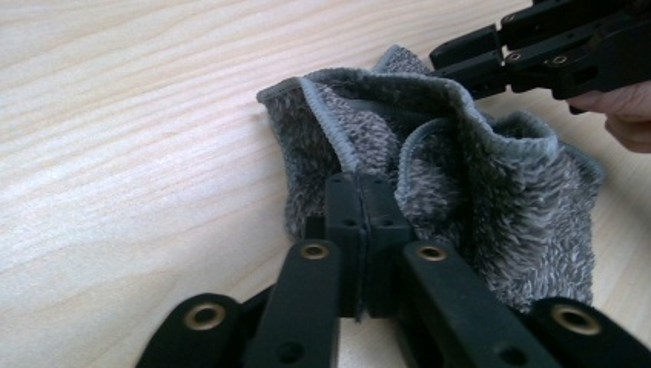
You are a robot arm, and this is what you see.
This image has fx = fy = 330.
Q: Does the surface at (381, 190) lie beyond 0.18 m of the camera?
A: No.
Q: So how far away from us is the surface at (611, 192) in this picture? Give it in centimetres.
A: 23.2 cm.
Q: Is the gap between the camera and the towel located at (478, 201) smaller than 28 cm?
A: Yes.
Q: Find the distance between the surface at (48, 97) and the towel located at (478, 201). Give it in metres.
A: 0.175 m.
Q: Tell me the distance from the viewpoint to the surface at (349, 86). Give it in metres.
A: 0.161 m.
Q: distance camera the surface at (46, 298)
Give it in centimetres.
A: 10.9 cm.
